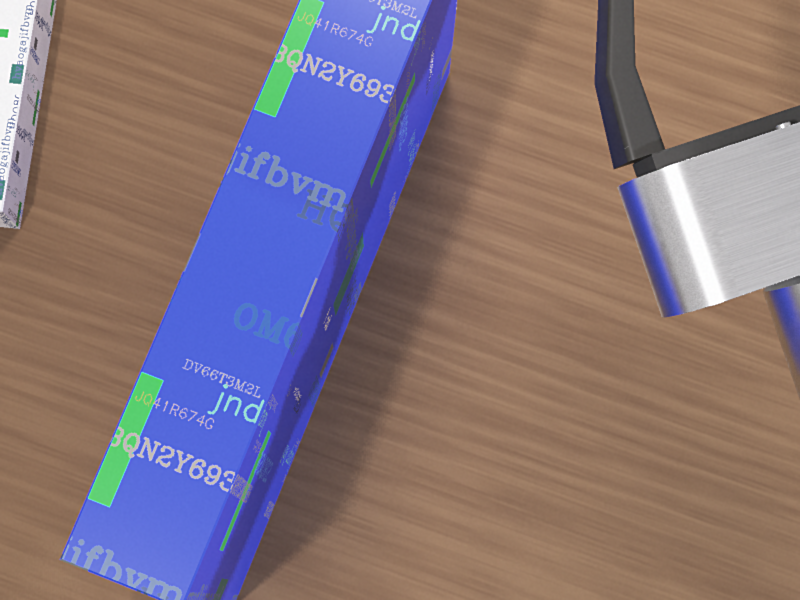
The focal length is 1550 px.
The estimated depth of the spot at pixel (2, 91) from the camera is 80.3 cm.
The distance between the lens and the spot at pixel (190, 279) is 62.3 cm.
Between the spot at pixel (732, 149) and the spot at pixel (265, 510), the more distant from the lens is the spot at pixel (265, 510).
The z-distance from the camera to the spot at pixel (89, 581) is 79.4 cm.
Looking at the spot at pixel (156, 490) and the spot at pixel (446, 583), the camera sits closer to the spot at pixel (156, 490).
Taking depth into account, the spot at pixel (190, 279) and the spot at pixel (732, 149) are 23.1 cm apart.
